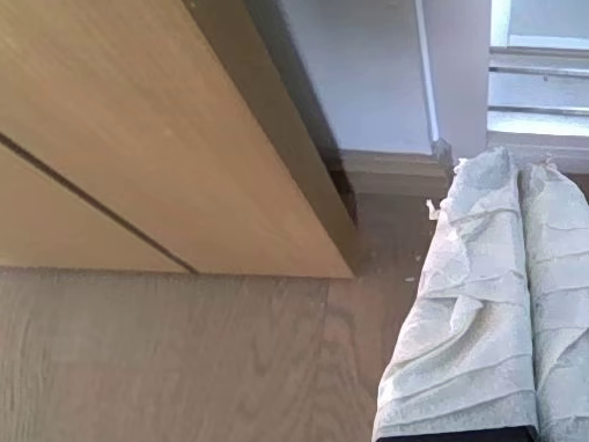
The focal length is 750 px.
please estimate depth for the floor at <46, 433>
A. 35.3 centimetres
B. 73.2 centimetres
B. 73.2 centimetres
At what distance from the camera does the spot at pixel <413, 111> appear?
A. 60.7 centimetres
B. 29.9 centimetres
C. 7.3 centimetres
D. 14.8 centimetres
A. 60.7 centimetres
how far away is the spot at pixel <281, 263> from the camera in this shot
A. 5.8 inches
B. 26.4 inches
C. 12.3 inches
B. 26.4 inches
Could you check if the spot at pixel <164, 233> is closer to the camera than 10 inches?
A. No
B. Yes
A. No
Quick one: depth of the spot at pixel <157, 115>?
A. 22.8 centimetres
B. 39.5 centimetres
B. 39.5 centimetres
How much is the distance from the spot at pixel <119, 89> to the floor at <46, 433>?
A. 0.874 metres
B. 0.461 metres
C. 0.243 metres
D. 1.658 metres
B. 0.461 metres
